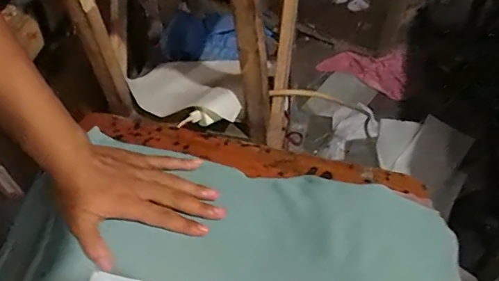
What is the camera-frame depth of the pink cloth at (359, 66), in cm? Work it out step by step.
Opposite edges: (316, 68), (405, 62)
True span parallel to the image plane ≈ 34.4 cm
Span in the image = √((405 − 316)² + (68 − 62)²) = 89 px
Focal length ≈ 440 px
Depth = focal length × true span ÷ span in the image = 440 × 34.4 ÷ 89 = 170.1 cm
